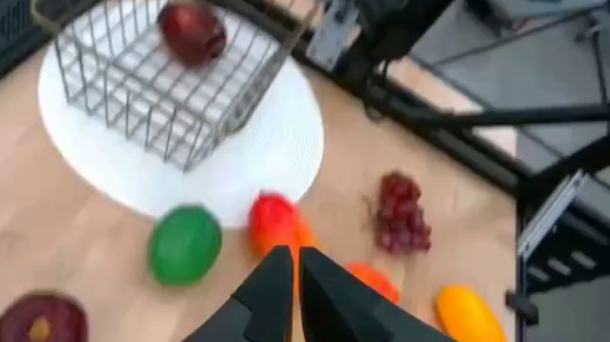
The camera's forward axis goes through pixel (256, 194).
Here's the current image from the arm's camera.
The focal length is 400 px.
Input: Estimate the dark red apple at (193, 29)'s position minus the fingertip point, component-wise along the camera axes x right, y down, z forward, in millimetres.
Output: (-85, -218, 376)
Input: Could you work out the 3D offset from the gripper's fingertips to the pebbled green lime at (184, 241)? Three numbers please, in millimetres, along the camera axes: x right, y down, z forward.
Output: (-76, 25, 263)
